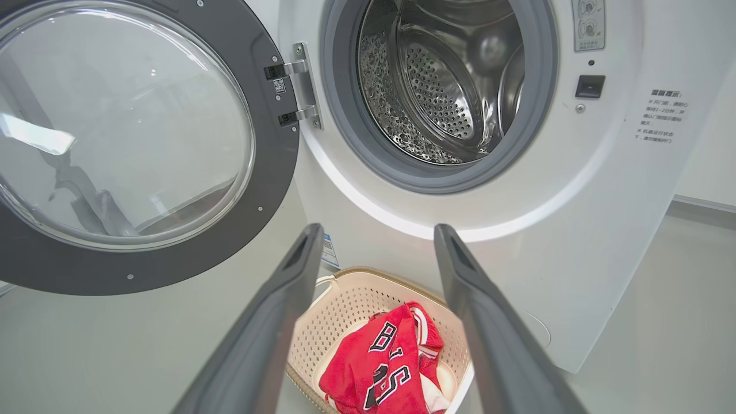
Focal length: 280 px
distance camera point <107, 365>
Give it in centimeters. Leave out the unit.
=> 57.6
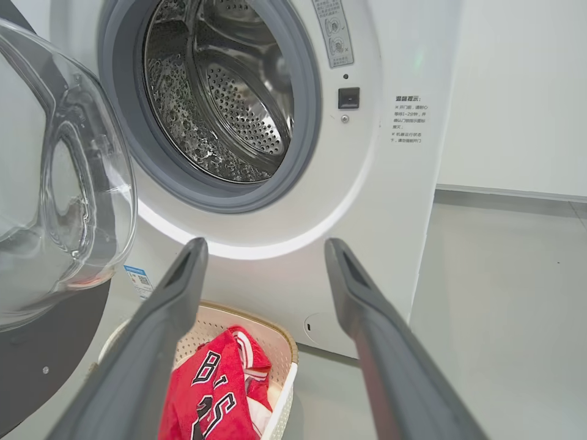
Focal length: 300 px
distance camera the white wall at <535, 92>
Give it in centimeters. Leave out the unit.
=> 73.9
